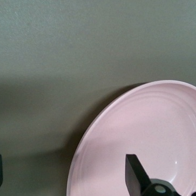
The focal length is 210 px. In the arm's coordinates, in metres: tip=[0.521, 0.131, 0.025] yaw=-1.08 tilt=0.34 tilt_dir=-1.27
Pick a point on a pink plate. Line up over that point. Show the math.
Pink plate: at (156, 143)
Spot straight below the gripper: (54, 141)
Error right in the image ≈ 0.117 m
Error up in the image ≈ -0.022 m
Image right, in the arm's axes = (cos(yaw), sin(yaw)) = (cos(-1.08), sin(-1.08)) = (0.471, -0.882)
Image up, in the arm's axes = (-sin(yaw), cos(yaw)) = (0.882, 0.471)
Move = error right · image right + error up · image up = 0.117 · (0.471, -0.882) + (-0.022) · (0.882, 0.471) = (0.036, -0.114) m
New position = tip + move = (0.521, 0.131) + (0.036, -0.114) = (0.557, 0.017) m
Length of the move = √(0.036² + (-0.114)²) = 0.120 m
Lined up before the move (within 0.02 m)? 0.120 ≥ 0.02, so no
